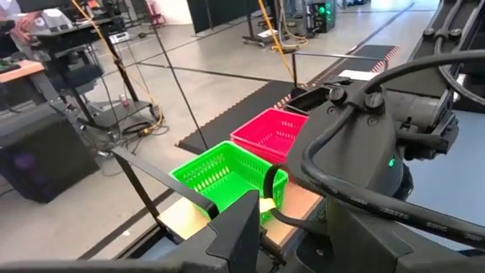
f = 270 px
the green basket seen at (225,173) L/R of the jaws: left
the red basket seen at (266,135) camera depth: 51.7 centimeters
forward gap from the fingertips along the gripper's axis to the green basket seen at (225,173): 33.3 centimeters
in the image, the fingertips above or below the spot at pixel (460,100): below
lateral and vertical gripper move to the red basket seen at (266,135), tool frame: 2.1 centimeters to the left, 8.7 centimeters down
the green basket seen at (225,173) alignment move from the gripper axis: 9.1 centimeters to the left, 13.5 centimeters down
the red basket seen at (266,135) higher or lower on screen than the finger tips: higher
